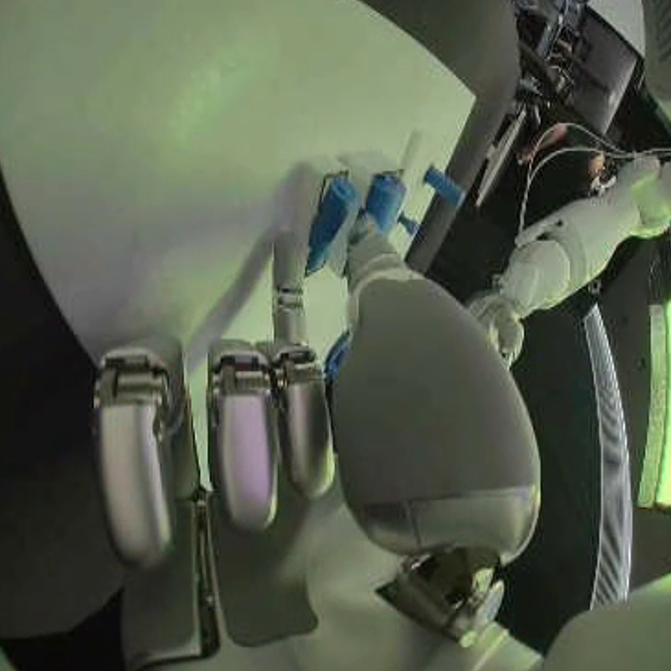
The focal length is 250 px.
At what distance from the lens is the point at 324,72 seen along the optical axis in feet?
0.268

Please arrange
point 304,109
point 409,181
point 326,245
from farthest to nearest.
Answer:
point 409,181
point 326,245
point 304,109

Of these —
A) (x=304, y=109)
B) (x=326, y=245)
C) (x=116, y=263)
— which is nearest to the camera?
(x=116, y=263)

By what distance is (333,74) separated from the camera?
0.085m

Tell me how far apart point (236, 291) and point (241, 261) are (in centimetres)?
1.5

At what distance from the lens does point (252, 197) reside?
0.318ft

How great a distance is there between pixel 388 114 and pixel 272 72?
0.093 metres

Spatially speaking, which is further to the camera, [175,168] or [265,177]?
[265,177]

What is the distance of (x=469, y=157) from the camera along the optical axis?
37.7 centimetres

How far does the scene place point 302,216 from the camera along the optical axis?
0.415 feet

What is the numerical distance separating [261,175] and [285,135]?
1.8 cm

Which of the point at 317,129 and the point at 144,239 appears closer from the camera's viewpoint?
the point at 144,239

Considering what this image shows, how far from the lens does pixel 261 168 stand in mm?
91

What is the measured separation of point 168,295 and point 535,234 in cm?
49.4

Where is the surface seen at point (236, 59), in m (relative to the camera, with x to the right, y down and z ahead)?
(-0.032, -0.071, 0.055)

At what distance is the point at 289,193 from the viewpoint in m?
0.113

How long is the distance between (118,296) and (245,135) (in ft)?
0.225

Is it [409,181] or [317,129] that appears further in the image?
[409,181]

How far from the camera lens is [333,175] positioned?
0.111 metres

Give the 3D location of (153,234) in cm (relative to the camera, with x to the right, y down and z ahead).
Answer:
(-6.5, -2.8, 7.0)

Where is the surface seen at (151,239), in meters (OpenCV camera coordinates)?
(-0.066, -0.026, 0.070)

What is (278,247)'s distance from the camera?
12.4cm

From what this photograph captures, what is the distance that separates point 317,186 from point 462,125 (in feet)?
0.882
